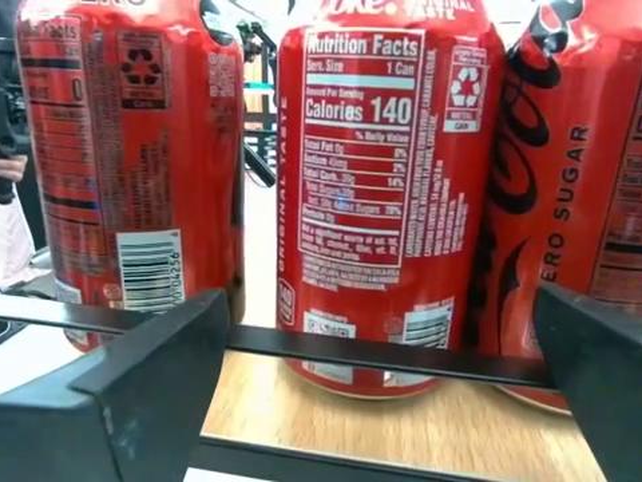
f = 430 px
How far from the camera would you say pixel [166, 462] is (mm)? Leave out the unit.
84
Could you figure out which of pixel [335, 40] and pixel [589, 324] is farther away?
pixel [335, 40]
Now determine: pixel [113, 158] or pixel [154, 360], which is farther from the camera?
pixel [113, 158]
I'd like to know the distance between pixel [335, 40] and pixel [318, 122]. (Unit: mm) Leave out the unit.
23
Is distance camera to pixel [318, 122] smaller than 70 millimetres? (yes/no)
No.
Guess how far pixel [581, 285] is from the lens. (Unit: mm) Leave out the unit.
131
